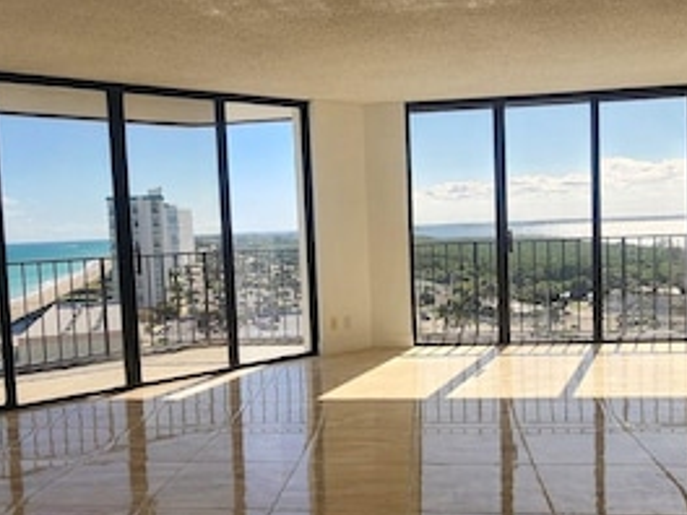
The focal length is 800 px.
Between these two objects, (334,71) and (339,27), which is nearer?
(339,27)

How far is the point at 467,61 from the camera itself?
5.81 m

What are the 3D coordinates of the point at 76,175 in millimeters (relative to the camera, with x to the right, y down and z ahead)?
(-2146, -652, 6498)

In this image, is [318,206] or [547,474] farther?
[318,206]

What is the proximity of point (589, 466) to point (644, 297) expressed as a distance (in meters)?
4.22

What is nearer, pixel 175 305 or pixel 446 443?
pixel 446 443

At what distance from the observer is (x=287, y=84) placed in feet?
21.6

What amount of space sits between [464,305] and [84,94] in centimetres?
406

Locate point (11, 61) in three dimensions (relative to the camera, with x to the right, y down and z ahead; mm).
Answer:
(-2178, -1283, 5327)

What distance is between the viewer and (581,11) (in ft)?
14.8

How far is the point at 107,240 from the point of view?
643cm

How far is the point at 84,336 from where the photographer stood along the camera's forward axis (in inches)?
290

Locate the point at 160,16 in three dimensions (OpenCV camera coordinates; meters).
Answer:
(-0.98, -1.28, 4.33)

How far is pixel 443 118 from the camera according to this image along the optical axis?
7842 mm

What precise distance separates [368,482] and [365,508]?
0.36 meters

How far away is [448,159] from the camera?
25.8 feet

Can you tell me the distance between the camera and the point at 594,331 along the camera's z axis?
772cm

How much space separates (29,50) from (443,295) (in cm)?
454

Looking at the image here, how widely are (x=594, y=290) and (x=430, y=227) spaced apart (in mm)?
1677

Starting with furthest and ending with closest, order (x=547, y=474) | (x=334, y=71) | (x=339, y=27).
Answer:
(x=334, y=71) > (x=339, y=27) > (x=547, y=474)

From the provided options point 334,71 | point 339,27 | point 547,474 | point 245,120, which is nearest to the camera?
point 547,474

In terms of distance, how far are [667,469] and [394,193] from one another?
4.49 meters

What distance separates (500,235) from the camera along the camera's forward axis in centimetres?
771
